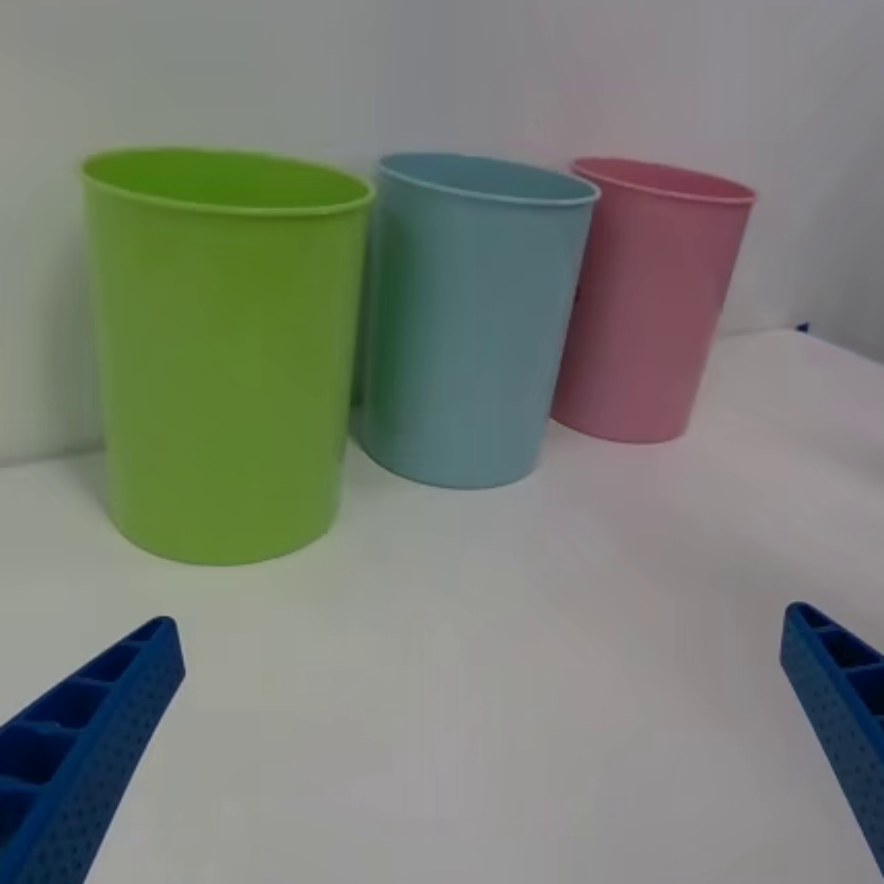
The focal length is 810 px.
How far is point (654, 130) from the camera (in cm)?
75.6
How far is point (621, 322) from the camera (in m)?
0.648
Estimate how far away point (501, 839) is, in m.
0.343
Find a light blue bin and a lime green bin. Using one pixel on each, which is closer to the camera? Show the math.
Light blue bin: pixel (470, 293), depth ≈ 52.3 cm
Lime green bin: pixel (225, 326), depth ≈ 41.6 cm
Depths: 41.6 < 52.3
Closer to the camera: lime green bin
